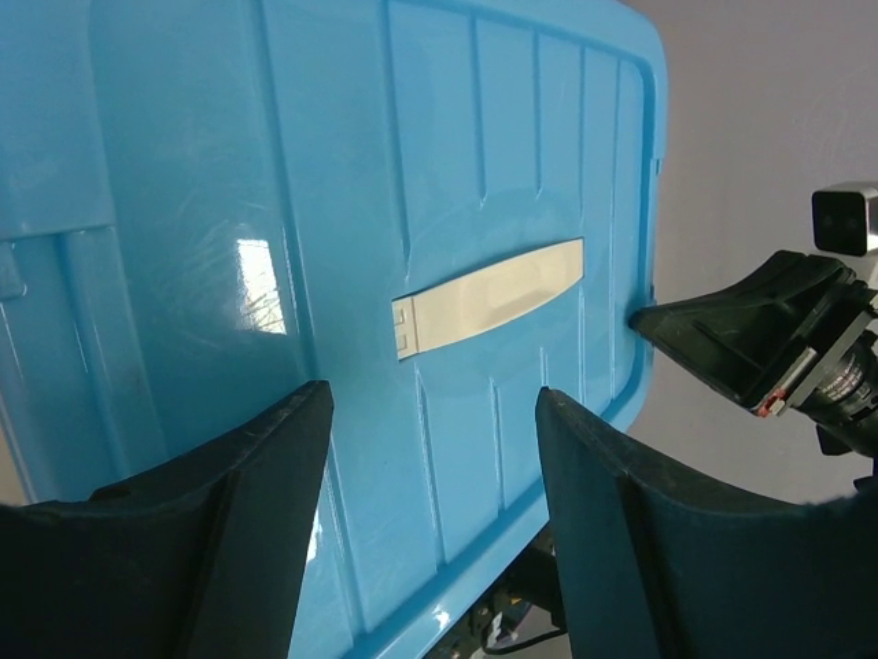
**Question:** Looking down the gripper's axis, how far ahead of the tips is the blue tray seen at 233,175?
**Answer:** 0.020 m

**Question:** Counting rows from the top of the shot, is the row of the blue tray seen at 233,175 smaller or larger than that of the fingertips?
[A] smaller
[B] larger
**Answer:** A

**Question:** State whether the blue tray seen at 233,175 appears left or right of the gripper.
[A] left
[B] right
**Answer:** A

